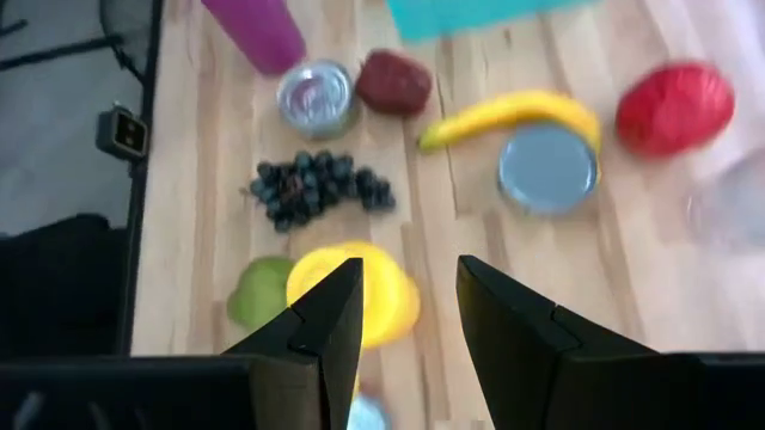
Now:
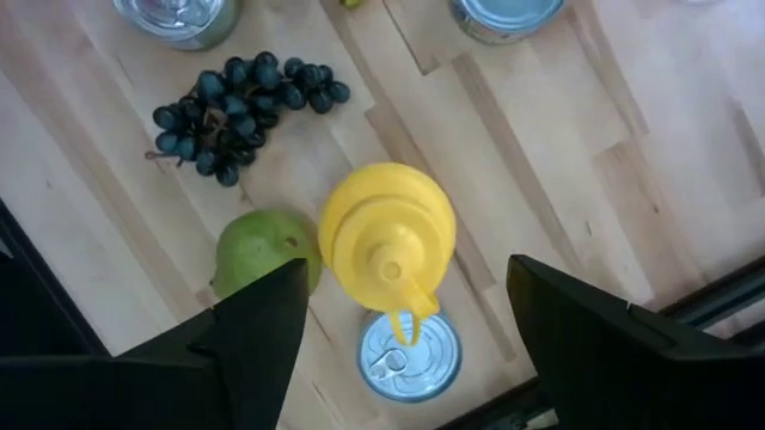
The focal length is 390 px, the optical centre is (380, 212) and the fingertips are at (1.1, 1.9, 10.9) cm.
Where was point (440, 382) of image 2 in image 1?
out of view
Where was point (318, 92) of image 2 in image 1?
[371, 194]
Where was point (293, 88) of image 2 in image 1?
[353, 183]
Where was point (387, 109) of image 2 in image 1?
[419, 231]
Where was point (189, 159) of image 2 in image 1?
[264, 202]
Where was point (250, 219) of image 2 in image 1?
[279, 260]
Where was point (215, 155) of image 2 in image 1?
[281, 207]
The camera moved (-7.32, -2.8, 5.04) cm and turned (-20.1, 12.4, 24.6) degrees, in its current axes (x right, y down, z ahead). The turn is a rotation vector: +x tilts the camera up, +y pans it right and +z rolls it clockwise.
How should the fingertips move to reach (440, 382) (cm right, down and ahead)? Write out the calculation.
Match in image 1: out of view, so can't triangulate
Depth ≈ 32.0 cm
Right of the camera ≈ 5.0 cm
Down from the camera ≈ 14.1 cm
Offset = (right, down, depth) − fingertips = (5.0, 14.1, 32.0) − (1.1, 1.9, 10.9) = (3.9, 12.2, 21.1) cm
Would the fingertips close on that exact spot? no
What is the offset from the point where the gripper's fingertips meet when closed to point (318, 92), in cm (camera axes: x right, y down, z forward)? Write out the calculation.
Match in image 1: (371, 194)
Lens distortion: small
With the camera's turn undone = (371, 194) rotated by (20.1, -12.4, -24.6) degrees = (243, 75)
Disparity in x = 243 − 318 = -75 px
Pixels from centre = 243 − 380 = -137 px
Depth = (focal length × move right − pixels from centre × move ahead) / disparity = (390 × (-7.32) − (-137) × 5.04) / (-75) = (-2854.8 − (-690.48)) / (-75) = -2164.32 / (-75) = 28.9 cm
Right of the camera = (x − centre x) × depth / focal length = (318 − 380) × 28.9 / 390 = -4.6 cm
Down from the camera = (y − centre y) × depth / focal length = (92 − 212) × 28.9 / 390 = -8.9 cm
Offset = (right, down, depth) − fingertips = (-4.6, -8.9, 28.9) − (1.1, 1.9, 10.9) = (-5.7, -10.8, 18.0) cm
Would the fingertips close on that exact spot? no
